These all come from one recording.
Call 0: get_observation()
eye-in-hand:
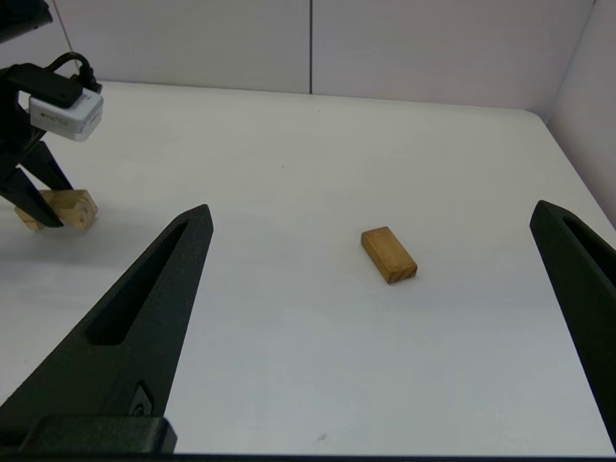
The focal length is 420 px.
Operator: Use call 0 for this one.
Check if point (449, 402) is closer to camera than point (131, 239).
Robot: yep
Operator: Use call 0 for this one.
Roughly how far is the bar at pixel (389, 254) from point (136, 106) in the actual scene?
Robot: approximately 0.481 meters
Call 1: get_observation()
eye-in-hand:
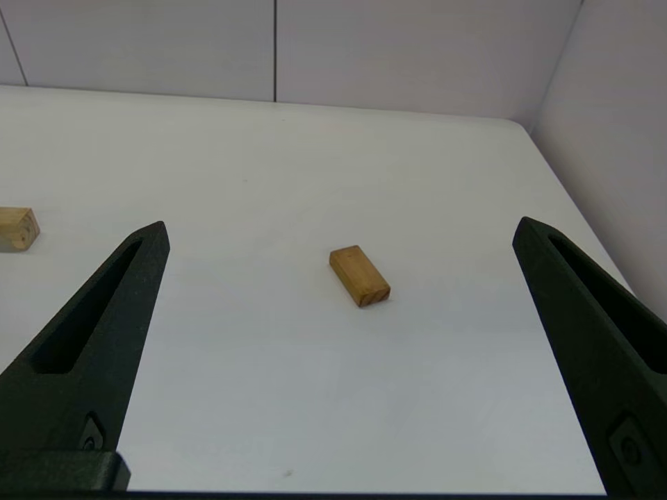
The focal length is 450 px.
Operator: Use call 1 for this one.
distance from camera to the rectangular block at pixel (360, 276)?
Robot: approximately 0.371 meters
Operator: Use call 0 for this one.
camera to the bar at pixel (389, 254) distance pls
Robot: approximately 0.367 meters
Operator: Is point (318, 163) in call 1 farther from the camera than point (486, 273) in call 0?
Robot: yep
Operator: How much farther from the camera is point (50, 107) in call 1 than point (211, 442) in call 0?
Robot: 0.353 meters
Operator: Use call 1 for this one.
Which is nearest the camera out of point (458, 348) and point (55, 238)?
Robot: point (458, 348)
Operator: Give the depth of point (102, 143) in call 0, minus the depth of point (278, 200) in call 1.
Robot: 0.075 meters
